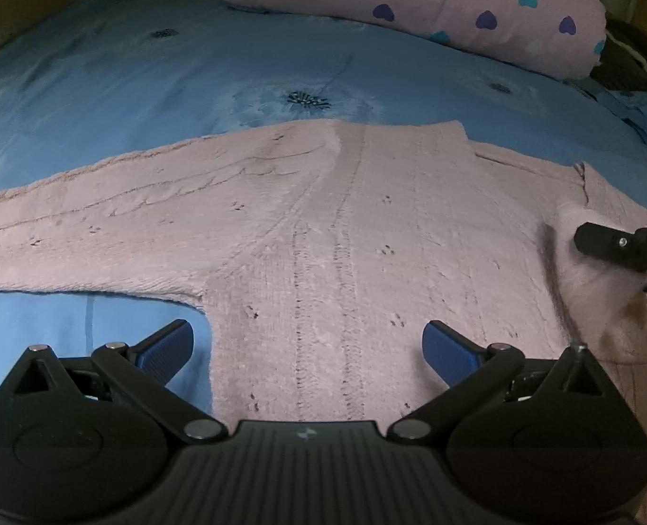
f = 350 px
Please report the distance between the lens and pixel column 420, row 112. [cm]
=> 34.9
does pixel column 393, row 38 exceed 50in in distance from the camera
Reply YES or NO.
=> NO
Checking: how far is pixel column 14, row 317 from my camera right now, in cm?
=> 15.2
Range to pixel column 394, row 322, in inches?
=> 7.2
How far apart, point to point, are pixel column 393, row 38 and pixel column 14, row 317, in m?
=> 0.664
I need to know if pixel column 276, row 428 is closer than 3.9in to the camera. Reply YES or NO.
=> YES
